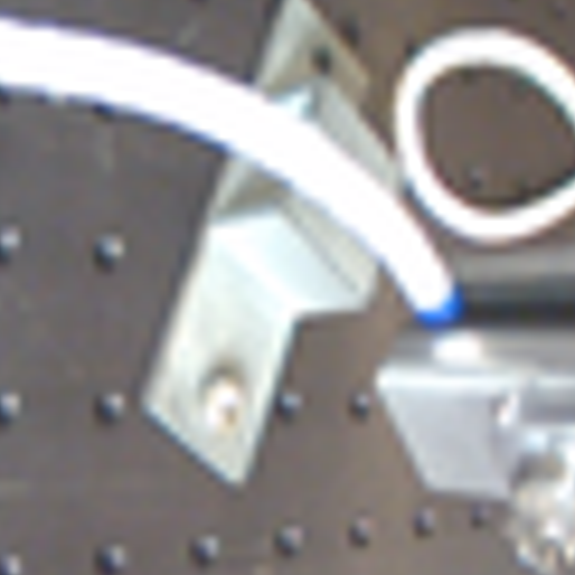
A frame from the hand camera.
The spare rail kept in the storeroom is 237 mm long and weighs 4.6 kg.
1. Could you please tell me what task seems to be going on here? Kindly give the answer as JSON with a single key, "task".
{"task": "inspecting or working on a mechanical assembly"}
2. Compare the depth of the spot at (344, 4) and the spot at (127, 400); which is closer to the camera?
spot at (127, 400)
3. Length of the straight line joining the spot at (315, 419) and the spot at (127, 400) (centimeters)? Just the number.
5.2
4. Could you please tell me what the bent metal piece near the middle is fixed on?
A dark perforated board
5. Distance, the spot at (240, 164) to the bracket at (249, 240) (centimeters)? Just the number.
1.7
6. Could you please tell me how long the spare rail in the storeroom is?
237 mm
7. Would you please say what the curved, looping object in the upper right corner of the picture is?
A white tube or cable
